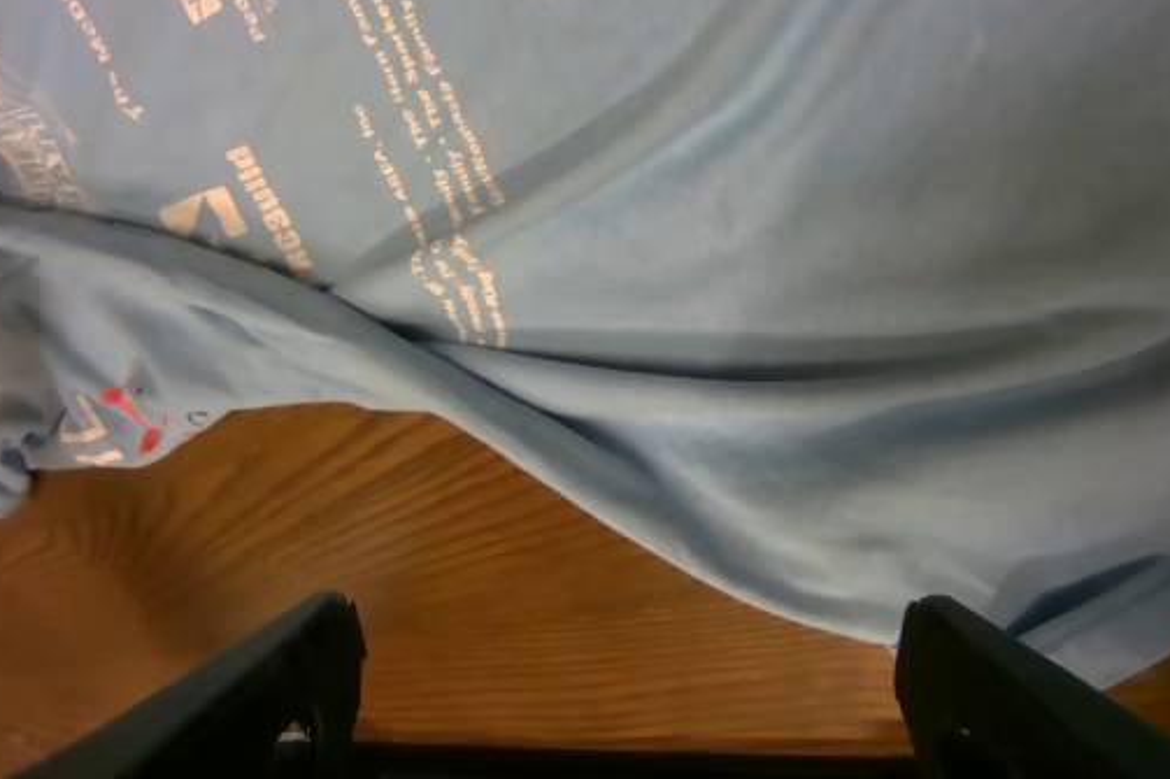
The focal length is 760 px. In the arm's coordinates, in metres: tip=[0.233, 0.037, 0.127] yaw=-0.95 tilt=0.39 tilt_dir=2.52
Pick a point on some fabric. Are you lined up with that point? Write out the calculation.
Fabric: at (854, 240)
Spot straight below the gripper: (815, 238)
Gap right in the image ~ 0.011 m
Gap up in the image ~ 0.001 m
Image right, in the arm's axes = (cos(yaw), sin(yaw)) = (cos(-0.95), sin(-0.95)) = (0.582, -0.813)
Image up, in the arm's axes = (-sin(yaw), cos(yaw)) = (0.813, 0.582)
Move = gap right * image right + gap up * image up = 0.011 * (0.582, -0.813) + 0.001 * (0.813, 0.582) = (0.007, -0.008) m
Target = tip + move = (0.233, 0.037) + (0.007, -0.008) = (0.240, 0.029) m
Length of the move = sqrt(0.007**2 + (-0.008)**2) = 0.011 m
Lined up (within 0.02 m)? 0.011 < 0.02, so yes
